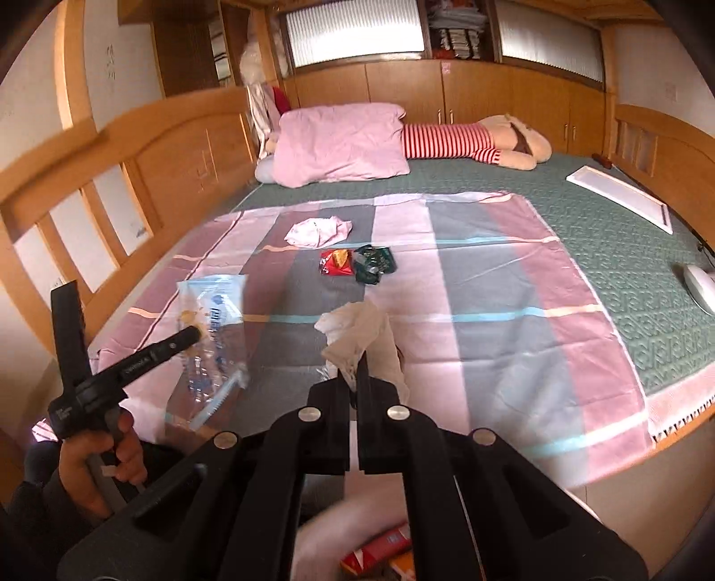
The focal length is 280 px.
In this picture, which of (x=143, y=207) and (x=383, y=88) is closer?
(x=143, y=207)

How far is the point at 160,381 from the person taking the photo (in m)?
0.347

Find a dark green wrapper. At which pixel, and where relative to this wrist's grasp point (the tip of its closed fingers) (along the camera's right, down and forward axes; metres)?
(374, 264), offset (0.032, -0.078, 0.311)

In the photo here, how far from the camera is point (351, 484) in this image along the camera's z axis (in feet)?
0.773

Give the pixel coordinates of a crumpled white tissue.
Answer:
(358, 331)

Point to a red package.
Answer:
[380, 550]

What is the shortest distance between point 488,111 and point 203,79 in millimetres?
2658

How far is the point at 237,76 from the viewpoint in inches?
45.20

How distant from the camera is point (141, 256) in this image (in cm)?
55.5

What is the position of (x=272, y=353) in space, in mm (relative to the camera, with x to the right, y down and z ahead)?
(-117, 90, 374)

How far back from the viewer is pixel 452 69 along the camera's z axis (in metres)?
0.978

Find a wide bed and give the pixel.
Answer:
(603, 233)

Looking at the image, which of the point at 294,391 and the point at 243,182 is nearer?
the point at 294,391

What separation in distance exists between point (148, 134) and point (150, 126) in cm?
2.5

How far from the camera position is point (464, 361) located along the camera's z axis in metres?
0.317

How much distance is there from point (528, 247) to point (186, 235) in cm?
90.1

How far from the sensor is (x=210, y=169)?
796 mm

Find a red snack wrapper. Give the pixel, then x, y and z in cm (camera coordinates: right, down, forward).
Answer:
(335, 263), at (-3.2, -4.7, 47.3)

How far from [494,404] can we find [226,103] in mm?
1194

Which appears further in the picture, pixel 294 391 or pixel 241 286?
pixel 294 391

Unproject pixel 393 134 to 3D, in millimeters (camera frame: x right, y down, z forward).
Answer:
(147, -590, 918)

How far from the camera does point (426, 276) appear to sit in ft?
1.481
